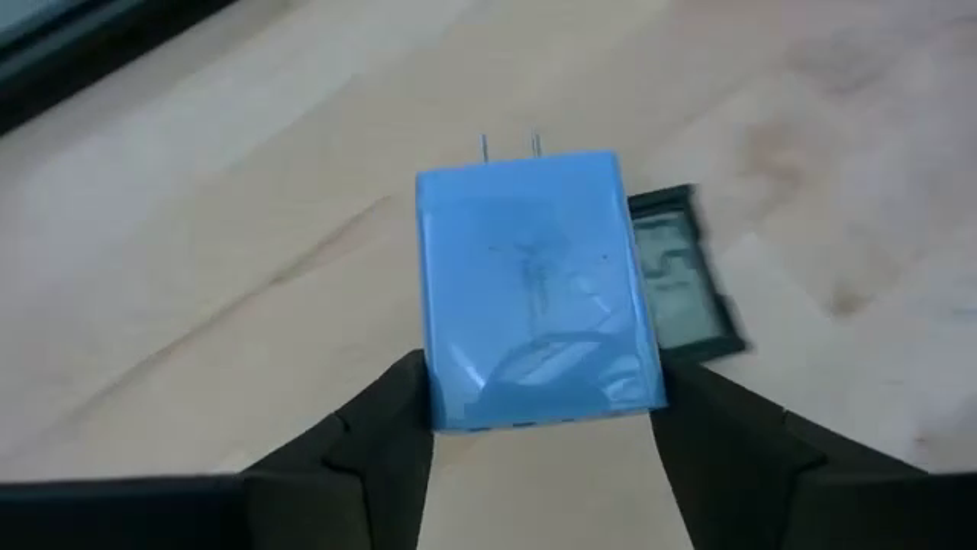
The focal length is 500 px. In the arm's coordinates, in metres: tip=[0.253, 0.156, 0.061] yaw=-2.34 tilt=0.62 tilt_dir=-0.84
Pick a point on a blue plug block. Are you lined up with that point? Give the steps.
Blue plug block: at (535, 291)
Where the gripper would land if lowered straight down: (538, 366)
Gap right in the image ≈ -0.003 m
Gap up in the image ≈ 0.013 m
Image right, in the arm's axes = (cos(yaw), sin(yaw)) = (cos(-2.34), sin(-2.34)) = (-0.696, -0.718)
Image up, in the arm's axes = (-sin(yaw), cos(yaw)) = (0.718, -0.696)
Move = gap right × image right + gap up × image up = -0.003 × (-0.696, -0.718) + 0.013 × (0.718, -0.696) = (0.011, -0.007) m
Goal = tip + move = (0.253, 0.156) + (0.011, -0.007) = (0.264, 0.149) m
Distance to move = √(0.011² + (-0.007)²) = 0.013 m
Lined up (within 0.02 m)? 0.013 < 0.02, so yes
